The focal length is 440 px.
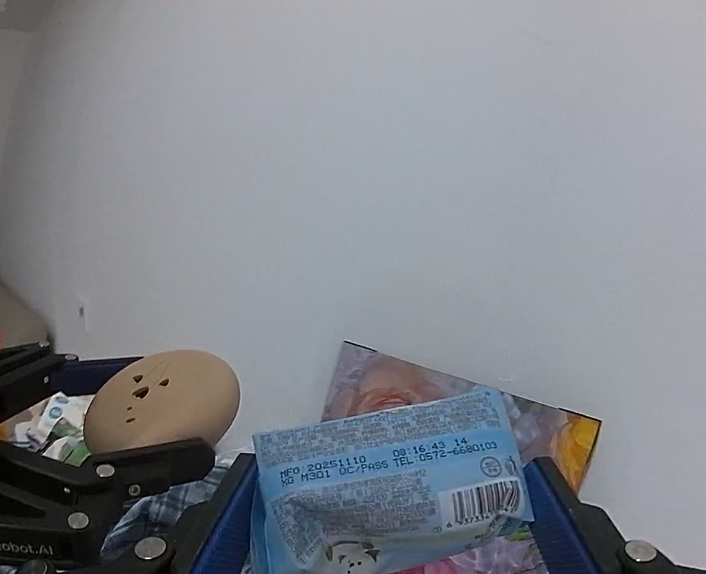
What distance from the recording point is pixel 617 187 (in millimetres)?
352

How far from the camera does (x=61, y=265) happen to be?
3.621 feet

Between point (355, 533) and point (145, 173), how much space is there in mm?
884

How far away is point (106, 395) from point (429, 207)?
0.369 m

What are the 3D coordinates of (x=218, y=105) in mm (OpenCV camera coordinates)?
(-230, -313, 679)

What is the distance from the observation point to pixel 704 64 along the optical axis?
28.9 centimetres

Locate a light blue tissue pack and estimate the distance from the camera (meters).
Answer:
(386,484), 0.095 meters

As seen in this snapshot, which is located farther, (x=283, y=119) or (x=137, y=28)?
(x=137, y=28)

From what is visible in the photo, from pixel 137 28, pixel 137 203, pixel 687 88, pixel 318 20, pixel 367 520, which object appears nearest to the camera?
pixel 367 520

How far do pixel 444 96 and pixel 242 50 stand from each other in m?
0.398

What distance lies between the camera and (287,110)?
0.587 meters

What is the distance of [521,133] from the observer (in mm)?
406

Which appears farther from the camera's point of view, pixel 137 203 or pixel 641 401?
pixel 137 203

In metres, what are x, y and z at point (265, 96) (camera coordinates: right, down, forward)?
(-0.135, -0.290, 0.614)

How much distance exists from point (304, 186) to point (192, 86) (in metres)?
0.382

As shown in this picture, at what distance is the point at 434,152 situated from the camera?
1.511ft

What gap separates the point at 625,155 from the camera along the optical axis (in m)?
0.346

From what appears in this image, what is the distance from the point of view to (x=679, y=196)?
1.041ft
